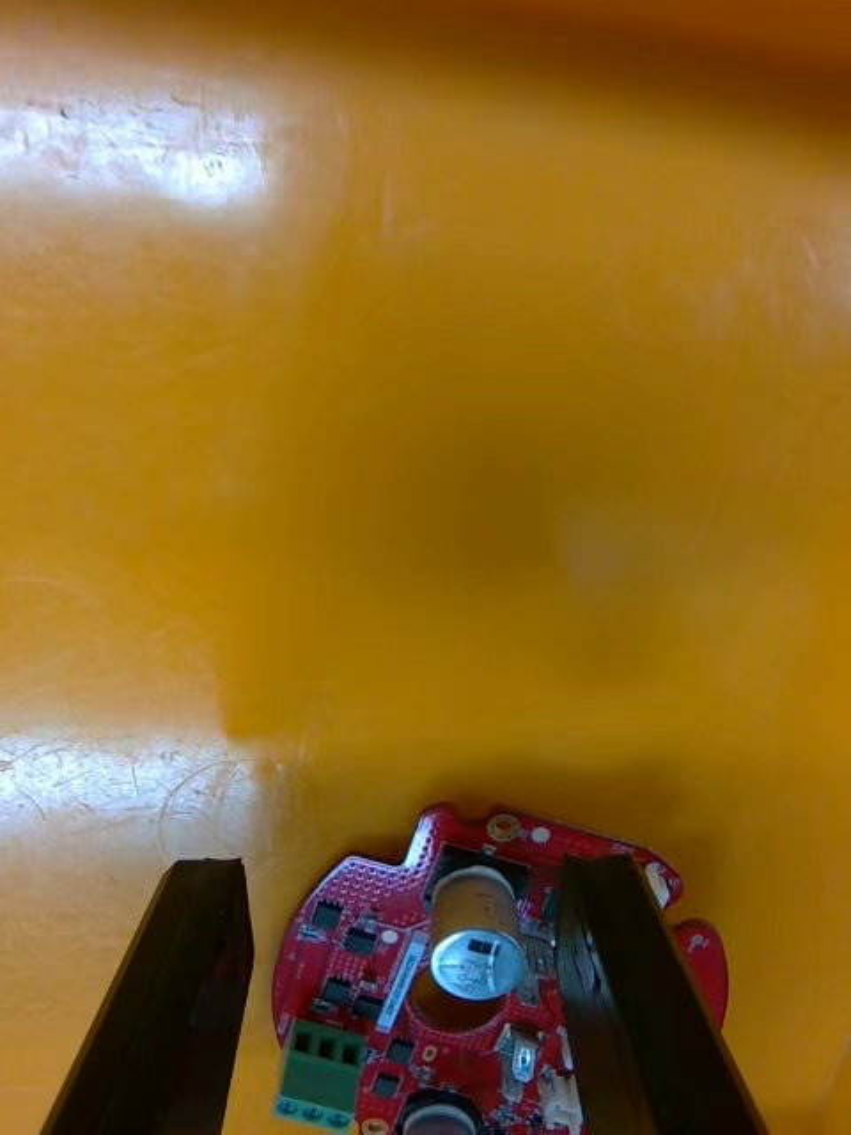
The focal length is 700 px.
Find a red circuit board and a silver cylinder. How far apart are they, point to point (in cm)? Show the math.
Red circuit board: pixel (390, 908), depth ≈ 13.2 cm
Silver cylinder: pixel (474, 924), depth ≈ 11.5 cm
Difference across the image ≈ 1.6 cm
Depth difference = 13.2 − 11.5 = 1.7 cm
Total distance = √(difference across the image² + depth difference²) = √(1.6² + 1.7²) = 2.3 cm
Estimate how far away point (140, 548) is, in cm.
10.8
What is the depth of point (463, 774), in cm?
13.0
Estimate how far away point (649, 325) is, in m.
0.11
